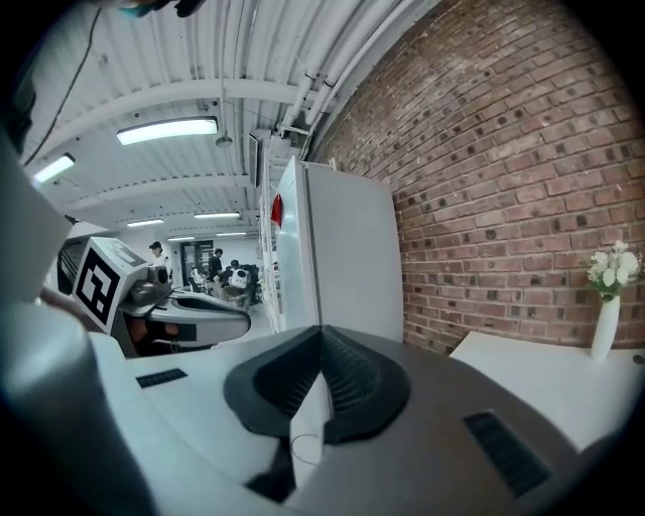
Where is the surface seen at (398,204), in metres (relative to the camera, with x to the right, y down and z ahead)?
(0.434, -0.314, 0.817)

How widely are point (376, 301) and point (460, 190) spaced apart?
2.047 feet

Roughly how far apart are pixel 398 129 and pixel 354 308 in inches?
40.89

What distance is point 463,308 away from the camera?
52.5 centimetres

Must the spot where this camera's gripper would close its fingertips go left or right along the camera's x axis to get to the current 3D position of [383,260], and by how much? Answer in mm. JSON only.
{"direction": "right", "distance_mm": 290}

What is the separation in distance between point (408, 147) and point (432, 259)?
62.6 cm

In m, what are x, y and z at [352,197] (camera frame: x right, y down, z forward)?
(0.121, -0.264, 0.632)

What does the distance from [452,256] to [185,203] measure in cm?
527.5

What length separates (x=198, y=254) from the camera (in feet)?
12.71

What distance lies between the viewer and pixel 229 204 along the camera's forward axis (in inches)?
151.51

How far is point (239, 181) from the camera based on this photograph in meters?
2.75

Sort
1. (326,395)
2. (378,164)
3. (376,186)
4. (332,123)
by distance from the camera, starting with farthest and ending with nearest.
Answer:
(332,123) > (378,164) > (376,186) > (326,395)

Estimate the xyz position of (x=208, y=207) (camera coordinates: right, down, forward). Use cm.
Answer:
(-337.5, -147.0, 369.9)

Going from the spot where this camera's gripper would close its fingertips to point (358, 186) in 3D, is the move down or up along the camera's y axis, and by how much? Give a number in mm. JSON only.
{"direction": "up", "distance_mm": 376}

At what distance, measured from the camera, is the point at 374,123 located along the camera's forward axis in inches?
33.96

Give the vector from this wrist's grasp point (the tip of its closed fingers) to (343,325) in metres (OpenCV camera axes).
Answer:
(0.082, 0.217, 0.474)

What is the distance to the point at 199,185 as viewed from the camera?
239.5 cm

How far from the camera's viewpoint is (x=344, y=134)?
1205 millimetres

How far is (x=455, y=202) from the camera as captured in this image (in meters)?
0.53

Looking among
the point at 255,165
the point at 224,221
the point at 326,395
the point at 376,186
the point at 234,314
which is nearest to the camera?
the point at 234,314

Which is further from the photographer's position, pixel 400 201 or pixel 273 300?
pixel 273 300

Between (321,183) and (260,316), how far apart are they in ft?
10.67

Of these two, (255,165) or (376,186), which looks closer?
(376,186)

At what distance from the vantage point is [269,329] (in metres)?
2.53

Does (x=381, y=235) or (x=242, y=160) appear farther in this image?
(x=242, y=160)

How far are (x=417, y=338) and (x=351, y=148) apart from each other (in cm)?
149.6

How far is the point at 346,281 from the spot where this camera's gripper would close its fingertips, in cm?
50.0
